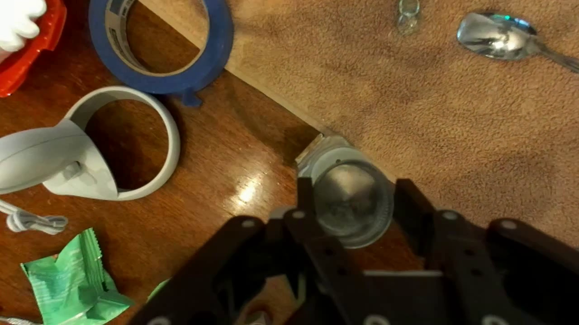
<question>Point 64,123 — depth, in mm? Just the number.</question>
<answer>232</answer>
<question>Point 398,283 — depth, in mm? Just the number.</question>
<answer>92</answer>
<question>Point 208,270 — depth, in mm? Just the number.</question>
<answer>94</answer>
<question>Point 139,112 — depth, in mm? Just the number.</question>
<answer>290</answer>
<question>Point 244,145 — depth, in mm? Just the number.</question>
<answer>292</answer>
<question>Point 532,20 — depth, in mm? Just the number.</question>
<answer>283</answer>
